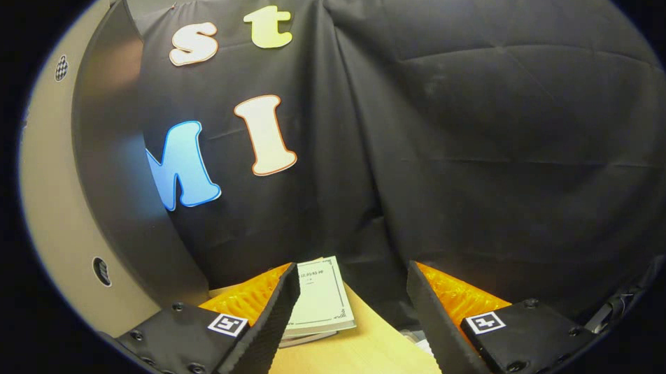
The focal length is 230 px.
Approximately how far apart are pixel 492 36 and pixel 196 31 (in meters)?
0.92

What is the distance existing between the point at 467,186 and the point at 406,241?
1.163 ft

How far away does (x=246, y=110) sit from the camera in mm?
623

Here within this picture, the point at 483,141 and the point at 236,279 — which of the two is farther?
the point at 236,279

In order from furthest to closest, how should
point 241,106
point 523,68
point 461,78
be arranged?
point 241,106 → point 461,78 → point 523,68

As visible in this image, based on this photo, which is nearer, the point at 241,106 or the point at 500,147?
the point at 500,147

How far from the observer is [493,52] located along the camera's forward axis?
1.169ft

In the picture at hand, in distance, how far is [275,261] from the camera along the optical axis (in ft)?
2.34

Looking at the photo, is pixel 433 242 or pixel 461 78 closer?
pixel 461 78

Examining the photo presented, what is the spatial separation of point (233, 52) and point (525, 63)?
0.87 meters

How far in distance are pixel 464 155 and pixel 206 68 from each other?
84.6 cm

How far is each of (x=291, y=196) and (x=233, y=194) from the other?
7.39 inches

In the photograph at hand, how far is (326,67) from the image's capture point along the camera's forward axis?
2.250 ft

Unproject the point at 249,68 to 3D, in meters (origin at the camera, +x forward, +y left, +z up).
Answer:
(0.607, 0.287, 0.434)

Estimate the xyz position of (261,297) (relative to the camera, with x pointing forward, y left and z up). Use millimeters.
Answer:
(105, 40, -69)

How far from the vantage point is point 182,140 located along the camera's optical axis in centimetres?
53.5

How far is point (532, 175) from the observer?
1.329 feet

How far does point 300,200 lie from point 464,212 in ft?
1.73

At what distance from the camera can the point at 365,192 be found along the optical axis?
0.81 metres

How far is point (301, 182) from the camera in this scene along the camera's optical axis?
2.407 ft

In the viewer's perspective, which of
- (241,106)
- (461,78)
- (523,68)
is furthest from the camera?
(241,106)

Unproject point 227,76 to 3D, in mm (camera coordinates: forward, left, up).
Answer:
(577, 349, 390)

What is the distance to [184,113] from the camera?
20.83 inches
